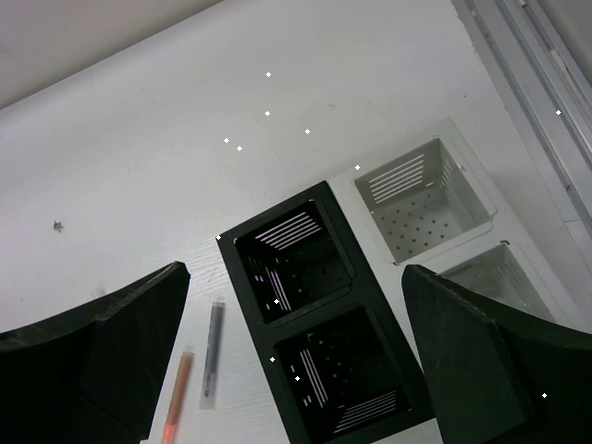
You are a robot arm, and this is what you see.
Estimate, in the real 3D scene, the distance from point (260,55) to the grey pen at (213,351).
roughly 15.5 inches
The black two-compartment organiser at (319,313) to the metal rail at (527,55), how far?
roughly 15.4 inches
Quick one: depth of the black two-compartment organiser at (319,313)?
roughly 10.8 inches
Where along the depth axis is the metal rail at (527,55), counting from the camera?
roughly 16.5 inches
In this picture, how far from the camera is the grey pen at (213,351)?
roughly 16.6 inches
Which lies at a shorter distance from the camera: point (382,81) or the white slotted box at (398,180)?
the white slotted box at (398,180)
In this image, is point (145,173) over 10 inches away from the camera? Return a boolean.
true
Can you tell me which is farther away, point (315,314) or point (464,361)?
point (315,314)
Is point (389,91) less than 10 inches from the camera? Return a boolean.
false
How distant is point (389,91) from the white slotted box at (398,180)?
roughly 6.4 inches
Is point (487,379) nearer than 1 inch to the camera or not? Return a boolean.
false
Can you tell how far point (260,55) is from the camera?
roughly 19.8 inches
